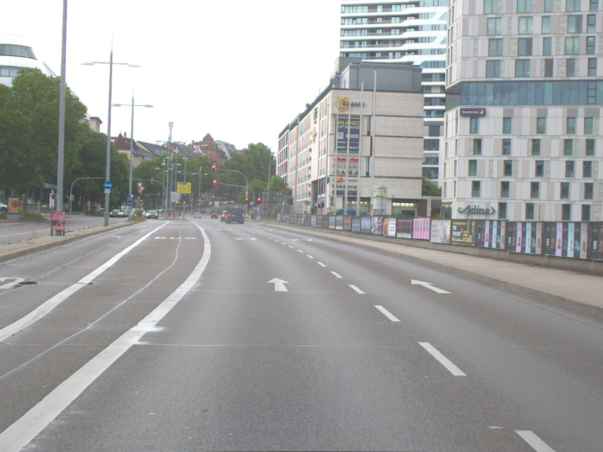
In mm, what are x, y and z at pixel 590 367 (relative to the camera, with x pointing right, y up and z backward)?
(3043, -1484, -13587)

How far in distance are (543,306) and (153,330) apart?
877 cm

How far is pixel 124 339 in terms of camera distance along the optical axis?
1584 cm

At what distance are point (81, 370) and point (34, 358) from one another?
3.51ft

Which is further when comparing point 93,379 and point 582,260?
point 582,260

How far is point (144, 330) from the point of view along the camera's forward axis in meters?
17.2

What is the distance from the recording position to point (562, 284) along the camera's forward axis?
27.5 meters

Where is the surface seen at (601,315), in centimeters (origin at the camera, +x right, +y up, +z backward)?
(465, -137, -1999)

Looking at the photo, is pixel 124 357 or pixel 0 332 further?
pixel 0 332

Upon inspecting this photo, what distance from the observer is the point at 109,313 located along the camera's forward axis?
19.8 metres

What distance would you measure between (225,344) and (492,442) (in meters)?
6.89

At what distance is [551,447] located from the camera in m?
8.75

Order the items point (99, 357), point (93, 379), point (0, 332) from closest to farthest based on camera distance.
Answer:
point (93, 379) → point (99, 357) → point (0, 332)

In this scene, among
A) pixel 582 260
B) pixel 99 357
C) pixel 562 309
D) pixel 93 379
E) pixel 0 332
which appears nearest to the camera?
pixel 93 379

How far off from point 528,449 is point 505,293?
18.4 metres

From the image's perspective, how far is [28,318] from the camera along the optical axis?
1858cm

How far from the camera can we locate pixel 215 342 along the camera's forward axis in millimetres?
15552

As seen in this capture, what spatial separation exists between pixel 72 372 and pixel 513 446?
5.17 m

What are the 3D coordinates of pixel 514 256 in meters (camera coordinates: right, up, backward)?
(6.38, -0.90, -38.65)

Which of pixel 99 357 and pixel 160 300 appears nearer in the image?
pixel 99 357

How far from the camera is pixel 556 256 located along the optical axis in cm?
3398

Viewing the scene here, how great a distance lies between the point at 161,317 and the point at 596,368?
7.76 m

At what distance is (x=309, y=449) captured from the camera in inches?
338
